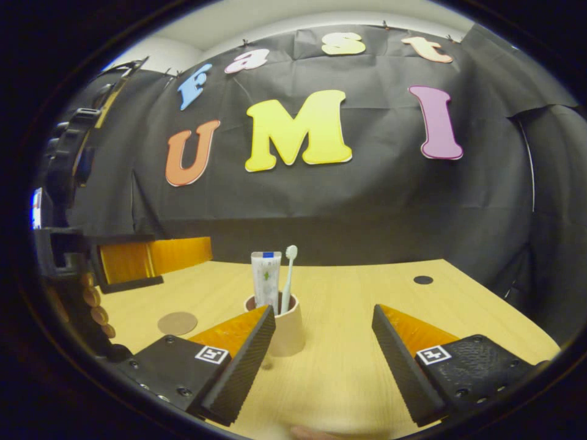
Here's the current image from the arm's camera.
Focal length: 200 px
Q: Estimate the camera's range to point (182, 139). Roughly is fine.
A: Somewhere near 70 cm.
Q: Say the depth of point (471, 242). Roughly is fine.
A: I'd estimate 42 cm.
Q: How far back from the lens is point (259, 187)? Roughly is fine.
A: The camera is 61 cm from point (259, 187).
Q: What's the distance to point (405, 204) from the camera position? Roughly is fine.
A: Somewhere near 48 cm.
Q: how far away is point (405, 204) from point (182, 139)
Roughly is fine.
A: About 92 cm apart.
